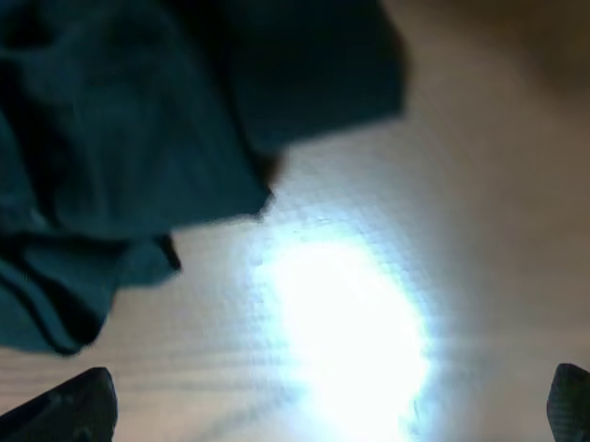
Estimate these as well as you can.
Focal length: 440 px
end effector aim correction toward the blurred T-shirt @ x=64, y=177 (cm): left 9.6; up 2.7
